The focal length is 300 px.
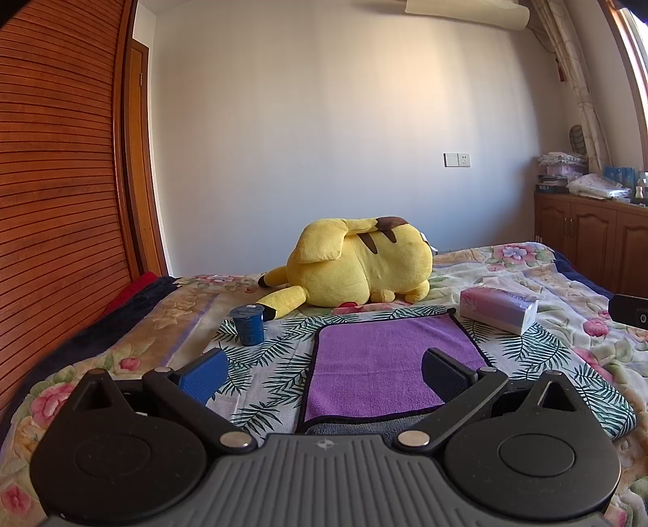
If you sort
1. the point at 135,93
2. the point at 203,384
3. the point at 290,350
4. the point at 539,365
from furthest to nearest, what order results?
the point at 135,93
the point at 290,350
the point at 539,365
the point at 203,384

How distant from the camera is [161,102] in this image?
1535 mm

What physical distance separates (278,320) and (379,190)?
1.26 metres

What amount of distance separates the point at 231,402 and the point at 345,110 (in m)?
1.66

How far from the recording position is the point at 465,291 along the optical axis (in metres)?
0.58

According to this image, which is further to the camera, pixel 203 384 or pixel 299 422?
pixel 299 422

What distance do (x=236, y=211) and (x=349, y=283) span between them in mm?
1261

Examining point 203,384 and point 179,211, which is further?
point 179,211

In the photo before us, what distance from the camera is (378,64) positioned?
145.2cm

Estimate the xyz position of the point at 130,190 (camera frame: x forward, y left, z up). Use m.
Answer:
(0.783, 0.627, 0.290)

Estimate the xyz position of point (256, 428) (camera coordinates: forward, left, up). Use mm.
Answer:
(336, 88, -183)

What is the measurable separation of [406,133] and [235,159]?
1.03 meters

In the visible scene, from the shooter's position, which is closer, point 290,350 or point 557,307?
point 290,350

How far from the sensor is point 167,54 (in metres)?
1.42

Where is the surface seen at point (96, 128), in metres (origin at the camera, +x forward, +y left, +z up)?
(0.611, 0.685, 0.452)

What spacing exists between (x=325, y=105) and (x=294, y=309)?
53.52 inches

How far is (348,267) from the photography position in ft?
2.44

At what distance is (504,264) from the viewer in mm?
927

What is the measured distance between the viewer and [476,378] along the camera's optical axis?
0.09 meters

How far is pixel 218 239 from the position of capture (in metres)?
1.82

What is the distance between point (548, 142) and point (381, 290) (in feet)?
6.07

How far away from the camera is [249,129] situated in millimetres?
1601

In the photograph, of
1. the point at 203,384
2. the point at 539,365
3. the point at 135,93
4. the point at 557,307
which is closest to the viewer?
the point at 203,384
